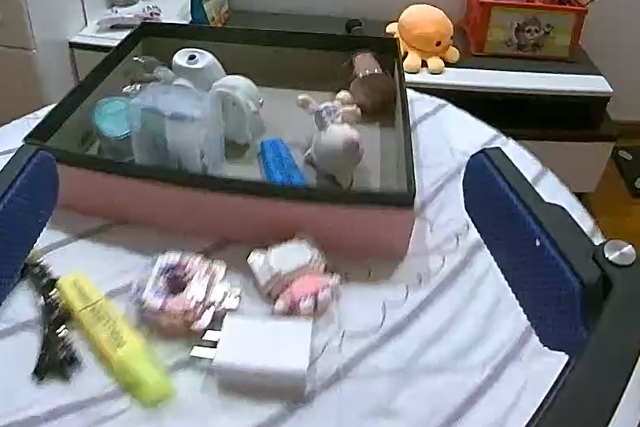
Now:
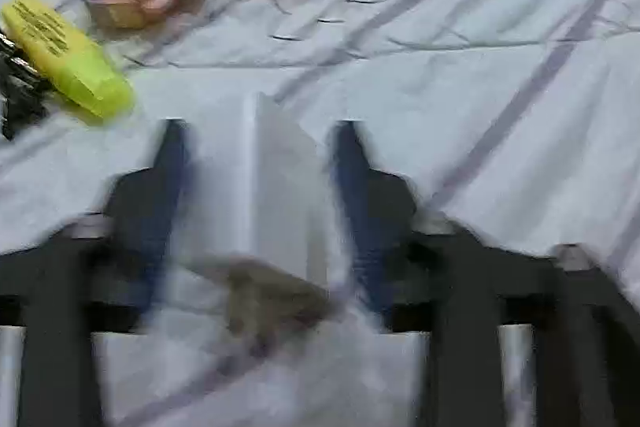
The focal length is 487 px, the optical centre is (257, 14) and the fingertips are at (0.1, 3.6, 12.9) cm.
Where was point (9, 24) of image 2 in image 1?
[69, 303]
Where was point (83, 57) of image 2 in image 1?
[137, 356]
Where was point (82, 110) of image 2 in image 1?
[135, 395]
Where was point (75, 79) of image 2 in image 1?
[132, 375]
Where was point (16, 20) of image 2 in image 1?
[74, 301]
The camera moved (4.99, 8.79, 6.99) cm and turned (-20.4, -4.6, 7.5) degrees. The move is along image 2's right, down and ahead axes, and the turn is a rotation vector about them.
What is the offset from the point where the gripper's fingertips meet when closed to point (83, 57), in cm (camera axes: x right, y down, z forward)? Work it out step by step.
In image 1: (137, 356)
Lens distortion: large, but it has little effect on this depth
With the camera's turn undone = (137, 356) rotated by (20.4, 4.6, -7.5) degrees = (221, 147)
Shift in x = 221 - 83 = 138 px
Pixels from centre = 221 - 257 = -36 px
Depth = (focal length * move right - pixels from centre * move ahead) / shift = (487 * 4.99 - (-36) * 6.99) / 138 = (2430.13 - (-251.64)) / 138 = 2681.77 / 138 = 19.4 cm
Right of the camera: about -7.3 cm
Down from the camera: about 1.8 cm
Offset = (right, down, depth) - fingertips = (-7.3, 1.8, 19.4) - (0.1, 3.6, 12.9) = (-7.4, -1.8, 6.5) cm
Is that point where the fingertips would close? no
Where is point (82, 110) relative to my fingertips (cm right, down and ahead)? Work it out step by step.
In image 1: (135, 395)
Lens distortion: large, but it has little effect on this depth
With the camera's turn undone = (135, 395) rotated by (20.4, 4.6, -7.5) degrees = (225, 174)
Shift in x = 225 - 82 = 143 px
Pixels from centre = 225 - 257 = -32 px
Depth = (focal length * move right - pixels from centre * move ahead) / shift = (487 * 4.99 - (-32) * 6.99) / 143 = (2430.13 - (-223.68)) / 143 = 2653.81 / 143 = 18.6 cm
Right of the camera: about -7.1 cm
Down from the camera: about 3.9 cm
Offset = (right, down, depth) - fingertips = (-7.1, 3.9, 18.6) - (0.1, 3.6, 12.9) = (-7.2, 0.3, 5.7) cm
Is that point where the fingertips would close? no
